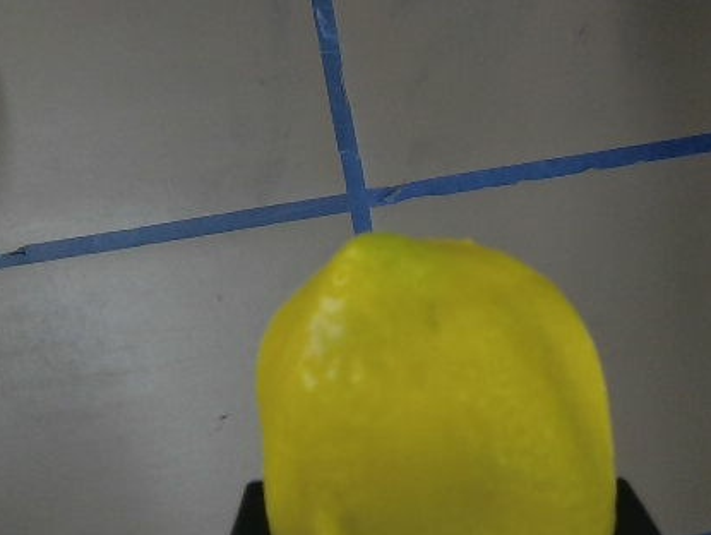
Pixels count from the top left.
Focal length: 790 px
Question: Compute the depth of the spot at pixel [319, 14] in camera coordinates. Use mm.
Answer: Its depth is about 384 mm.

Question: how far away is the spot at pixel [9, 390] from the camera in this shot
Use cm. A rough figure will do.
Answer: Approximately 45 cm.

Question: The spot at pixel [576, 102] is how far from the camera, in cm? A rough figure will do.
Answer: Maybe 40 cm.

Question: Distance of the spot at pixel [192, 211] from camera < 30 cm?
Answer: No.

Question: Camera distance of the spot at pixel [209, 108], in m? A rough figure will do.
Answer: About 0.40 m.

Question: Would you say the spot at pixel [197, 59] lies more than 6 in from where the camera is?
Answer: Yes.

